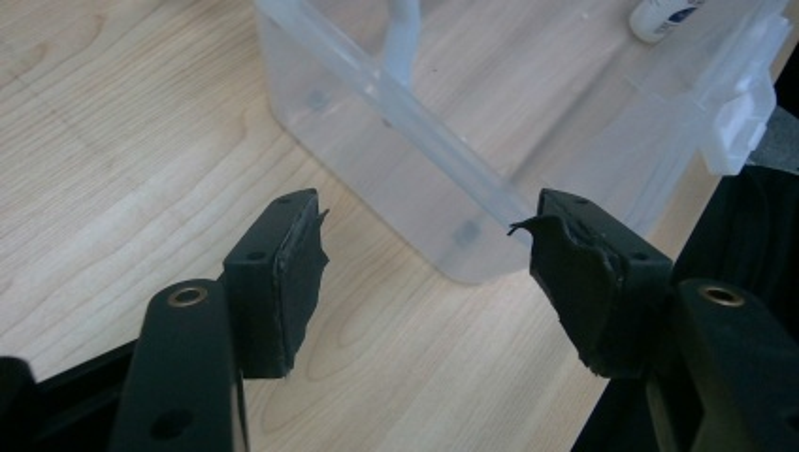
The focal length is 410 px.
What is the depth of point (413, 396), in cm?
20.6
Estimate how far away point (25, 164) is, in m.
0.20
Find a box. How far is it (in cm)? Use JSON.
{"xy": [464, 102], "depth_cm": 26.5}
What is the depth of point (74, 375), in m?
0.06
